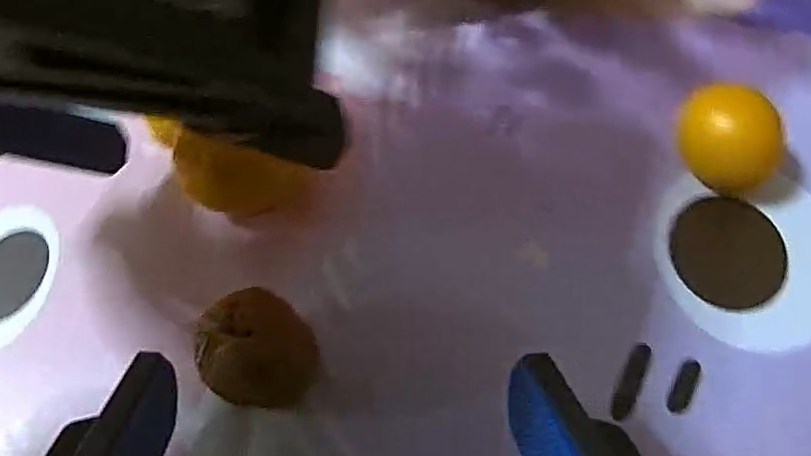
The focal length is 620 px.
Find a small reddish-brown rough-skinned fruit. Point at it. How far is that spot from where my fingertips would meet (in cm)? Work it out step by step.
Where the fingertips would meet: pixel (347, 370), depth ≈ 12.9 cm
Small reddish-brown rough-skinned fruit: pixel (253, 341), depth ≈ 14.1 cm
Ahead = object depth − fingertip depth = 14.1 − 12.9 = 1.2 cm
Right of the fingertips ≈ -2.2 cm
Down from the fingertips ≈ -0.4 cm
Total distance = √(ahead² + right² + down²) = √(1.2² + (-2.2)² + (-0.4)²) = 2.5 cm
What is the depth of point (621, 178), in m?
0.176
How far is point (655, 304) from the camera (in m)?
0.149
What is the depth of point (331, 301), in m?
0.172
